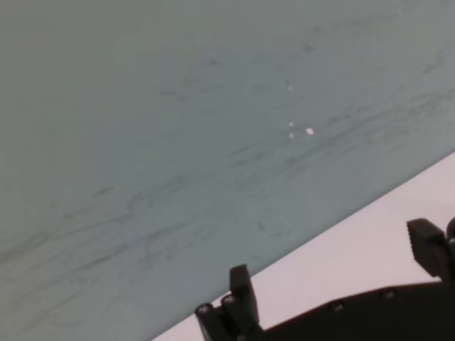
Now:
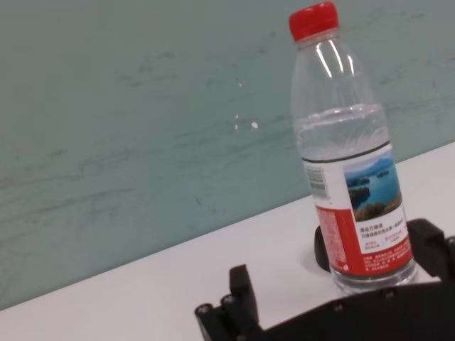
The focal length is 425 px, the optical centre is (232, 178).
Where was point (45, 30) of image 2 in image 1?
[73, 45]
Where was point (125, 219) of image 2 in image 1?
[185, 260]
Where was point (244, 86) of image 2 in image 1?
[295, 89]
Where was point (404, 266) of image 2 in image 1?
out of view
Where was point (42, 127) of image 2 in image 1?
[80, 163]
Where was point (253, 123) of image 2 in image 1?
[308, 130]
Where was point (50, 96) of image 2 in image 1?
[86, 124]
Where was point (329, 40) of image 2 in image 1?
out of view
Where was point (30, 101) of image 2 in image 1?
[63, 133]
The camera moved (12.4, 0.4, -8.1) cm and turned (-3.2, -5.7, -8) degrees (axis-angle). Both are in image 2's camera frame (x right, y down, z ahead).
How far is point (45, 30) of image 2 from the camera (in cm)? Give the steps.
Same point in image 1: (73, 45)
Lens distortion: small
Corrected for the turn = (73, 45) rotated by (3.2, 5.7, 8) degrees = (138, 5)
Shift in x = 138 - 45 = 93 px
Pixels from centre = 138 - 232 = -94 px
Depth = (focal length × move right - pixels from centre × move ahead) / shift = (425 × 12.4 - (-94) × (-8.1)) / 93 = (5270 - 761.4) / 93 = 4508.6 / 93 = 48.5 cm
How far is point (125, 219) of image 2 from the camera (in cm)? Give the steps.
Same point in image 1: (185, 260)
Lens distortion: small
Corrected for the turn = (185, 260) rotated by (3.2, 5.7, 8) degrees = (218, 231)
Shift in x = 218 - 125 = 93 px
Pixels from centre = 218 - 232 = -14 px
Depth = (focal length × move right - pixels from centre × move ahead) / shift = (425 × 12.4 - (-14) × (-8.1)) / 93 = (5270 - 113.4) / 93 = 5156.6 / 93 = 55.4 cm
